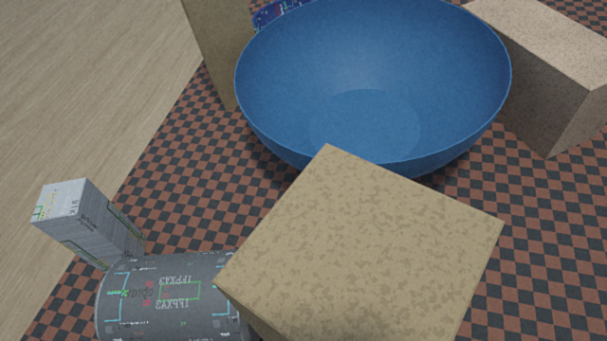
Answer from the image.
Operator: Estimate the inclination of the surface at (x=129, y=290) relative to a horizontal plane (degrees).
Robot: 4 deg
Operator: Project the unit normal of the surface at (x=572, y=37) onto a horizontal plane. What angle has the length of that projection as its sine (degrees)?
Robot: 0 deg
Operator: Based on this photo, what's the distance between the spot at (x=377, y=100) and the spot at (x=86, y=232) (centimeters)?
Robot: 33.2cm
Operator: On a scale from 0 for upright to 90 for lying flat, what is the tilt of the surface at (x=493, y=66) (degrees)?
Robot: 13 deg
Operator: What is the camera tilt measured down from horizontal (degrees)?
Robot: 52 deg
